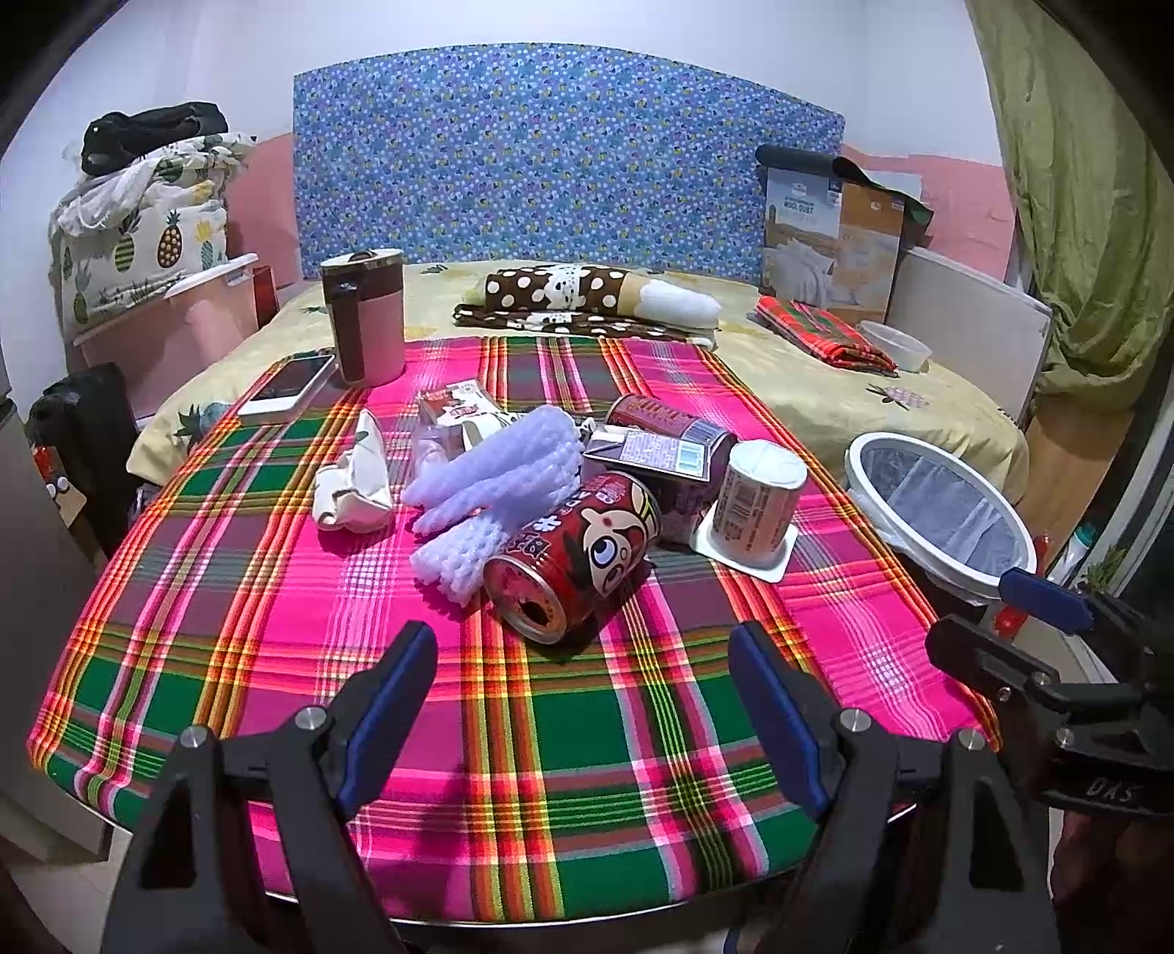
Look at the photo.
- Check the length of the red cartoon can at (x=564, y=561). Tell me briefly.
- Best guess, 9.6 centimeters.
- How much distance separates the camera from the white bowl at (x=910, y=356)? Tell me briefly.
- 94.8 centimeters.
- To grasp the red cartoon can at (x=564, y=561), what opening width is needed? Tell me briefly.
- I'd say 4.6 centimeters.
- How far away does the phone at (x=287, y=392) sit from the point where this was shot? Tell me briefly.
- About 37.5 centimeters.
